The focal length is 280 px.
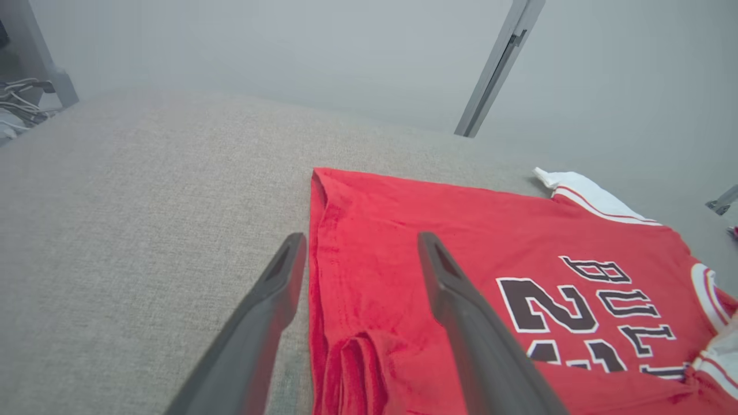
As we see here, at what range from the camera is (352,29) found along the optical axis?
58.4 cm

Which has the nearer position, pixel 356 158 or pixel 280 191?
pixel 280 191

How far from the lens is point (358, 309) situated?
17.7cm

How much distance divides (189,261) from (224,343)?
150mm

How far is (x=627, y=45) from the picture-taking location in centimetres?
61.3

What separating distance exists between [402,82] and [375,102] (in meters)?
0.08

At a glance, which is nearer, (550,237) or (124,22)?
(550,237)

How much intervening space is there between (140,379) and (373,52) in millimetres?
669

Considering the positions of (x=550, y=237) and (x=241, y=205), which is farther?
(x=550, y=237)

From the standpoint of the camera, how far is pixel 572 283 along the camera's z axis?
23.9 cm

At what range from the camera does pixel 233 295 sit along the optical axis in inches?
6.91

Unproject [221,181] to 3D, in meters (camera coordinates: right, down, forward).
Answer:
(-0.129, -0.033, 0.244)

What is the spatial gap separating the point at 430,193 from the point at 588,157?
0.81m

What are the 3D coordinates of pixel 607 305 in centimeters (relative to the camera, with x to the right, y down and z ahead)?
(20.1, 7.3, 23.1)

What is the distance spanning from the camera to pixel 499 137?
0.77 m

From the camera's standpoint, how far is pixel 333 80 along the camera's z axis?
650 mm

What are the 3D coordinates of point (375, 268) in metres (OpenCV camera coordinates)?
(0.004, 0.035, 0.205)

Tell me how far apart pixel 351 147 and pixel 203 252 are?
19.7 cm

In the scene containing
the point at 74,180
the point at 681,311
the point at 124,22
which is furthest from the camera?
the point at 124,22

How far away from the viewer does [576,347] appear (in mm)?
198

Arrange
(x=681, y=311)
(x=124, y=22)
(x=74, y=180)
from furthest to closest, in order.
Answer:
(x=124, y=22) → (x=681, y=311) → (x=74, y=180)

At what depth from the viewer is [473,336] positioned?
0.218ft

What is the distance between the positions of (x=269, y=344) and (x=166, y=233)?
0.17m
